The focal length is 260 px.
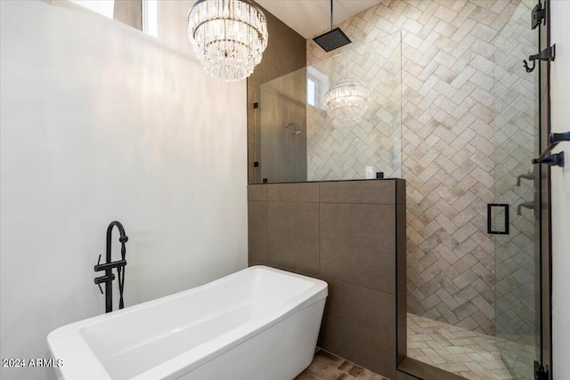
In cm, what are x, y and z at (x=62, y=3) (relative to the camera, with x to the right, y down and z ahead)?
(-139, -117, 164)

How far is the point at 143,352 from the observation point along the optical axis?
61.9 inches

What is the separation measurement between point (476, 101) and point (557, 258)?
1742 mm

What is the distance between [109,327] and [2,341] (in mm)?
531

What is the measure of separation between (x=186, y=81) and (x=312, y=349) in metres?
2.36

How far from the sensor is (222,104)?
2.55 meters

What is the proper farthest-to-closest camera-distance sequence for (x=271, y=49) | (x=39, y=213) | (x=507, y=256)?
1. (x=271, y=49)
2. (x=507, y=256)
3. (x=39, y=213)

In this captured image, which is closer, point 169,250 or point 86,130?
point 86,130

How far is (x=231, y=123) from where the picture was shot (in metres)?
2.63

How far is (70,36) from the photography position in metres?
1.66

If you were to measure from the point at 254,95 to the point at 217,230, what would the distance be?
4.89 ft

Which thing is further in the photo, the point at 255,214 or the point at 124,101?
the point at 255,214

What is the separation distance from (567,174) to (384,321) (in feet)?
4.48

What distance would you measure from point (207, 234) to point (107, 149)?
1048 mm

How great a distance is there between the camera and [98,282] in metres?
1.57

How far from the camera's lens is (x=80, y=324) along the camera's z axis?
4.54ft

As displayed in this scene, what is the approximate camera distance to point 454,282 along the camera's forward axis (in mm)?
2477

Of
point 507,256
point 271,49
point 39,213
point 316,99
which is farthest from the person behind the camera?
point 271,49

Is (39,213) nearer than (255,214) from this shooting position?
Yes

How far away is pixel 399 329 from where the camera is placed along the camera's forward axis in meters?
1.82

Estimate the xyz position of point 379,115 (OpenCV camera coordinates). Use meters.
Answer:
(0.73, -0.58, 2.03)

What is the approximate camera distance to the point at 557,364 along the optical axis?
116 centimetres

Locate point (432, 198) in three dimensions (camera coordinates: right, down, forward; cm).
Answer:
(146, 9, 260)
